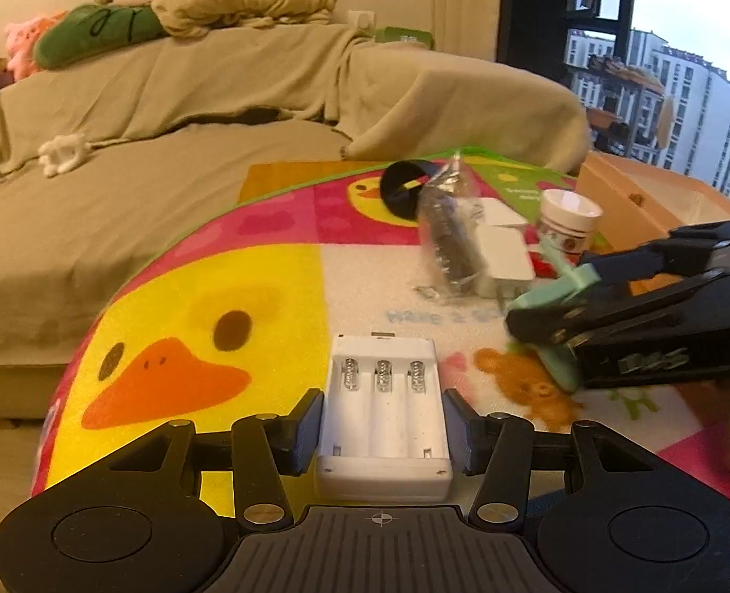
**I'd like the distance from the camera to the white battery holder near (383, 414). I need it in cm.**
Approximately 13.9 centimetres.

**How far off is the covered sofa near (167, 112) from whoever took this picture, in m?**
Approximately 0.838 metres.

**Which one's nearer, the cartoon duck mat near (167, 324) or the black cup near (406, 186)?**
The cartoon duck mat.

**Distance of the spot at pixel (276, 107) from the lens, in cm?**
Approximately 89.4 centimetres.

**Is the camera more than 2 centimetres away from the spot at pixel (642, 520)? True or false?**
True.

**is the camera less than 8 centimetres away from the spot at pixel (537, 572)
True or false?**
True.

